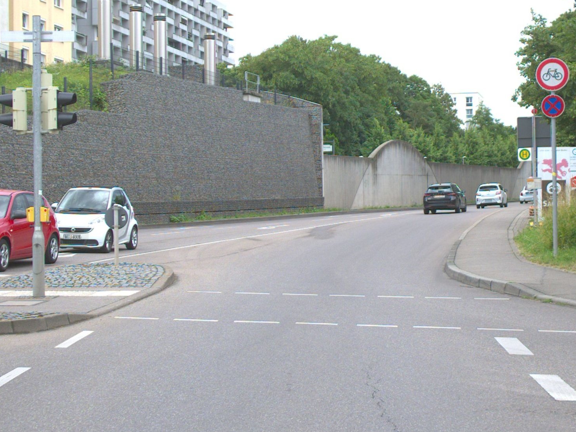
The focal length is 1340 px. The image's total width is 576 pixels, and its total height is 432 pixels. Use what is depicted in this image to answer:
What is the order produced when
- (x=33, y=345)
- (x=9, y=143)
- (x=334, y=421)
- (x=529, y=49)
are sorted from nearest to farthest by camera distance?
(x=334, y=421) < (x=33, y=345) < (x=9, y=143) < (x=529, y=49)

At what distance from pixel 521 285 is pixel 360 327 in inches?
227

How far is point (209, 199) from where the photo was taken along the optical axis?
5853 cm

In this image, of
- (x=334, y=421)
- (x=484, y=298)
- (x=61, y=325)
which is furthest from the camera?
(x=484, y=298)

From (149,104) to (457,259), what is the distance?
28.3 meters

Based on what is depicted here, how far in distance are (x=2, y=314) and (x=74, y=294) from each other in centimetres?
382

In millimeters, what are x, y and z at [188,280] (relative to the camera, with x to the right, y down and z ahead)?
(-1566, 1012, 21205)

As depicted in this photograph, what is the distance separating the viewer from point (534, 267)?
22.7 metres

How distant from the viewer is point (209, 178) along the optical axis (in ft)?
196

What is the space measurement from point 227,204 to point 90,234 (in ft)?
99.0

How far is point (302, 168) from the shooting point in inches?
2829

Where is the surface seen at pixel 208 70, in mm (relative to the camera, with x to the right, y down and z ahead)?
(-4330, -7876, 73301)

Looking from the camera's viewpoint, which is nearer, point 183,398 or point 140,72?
point 183,398

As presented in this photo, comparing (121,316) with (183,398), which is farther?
(121,316)

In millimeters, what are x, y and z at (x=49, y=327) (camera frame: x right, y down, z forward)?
(-2481, 1152, 14018)

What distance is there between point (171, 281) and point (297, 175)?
51.0 metres

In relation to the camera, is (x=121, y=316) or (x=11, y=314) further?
(x=121, y=316)

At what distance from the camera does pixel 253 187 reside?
6470 centimetres

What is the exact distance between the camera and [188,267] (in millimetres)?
24331

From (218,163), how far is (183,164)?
4037mm

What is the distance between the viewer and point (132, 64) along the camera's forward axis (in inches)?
2291

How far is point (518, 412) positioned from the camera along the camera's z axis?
9.43 meters

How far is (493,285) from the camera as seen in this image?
21.1 metres
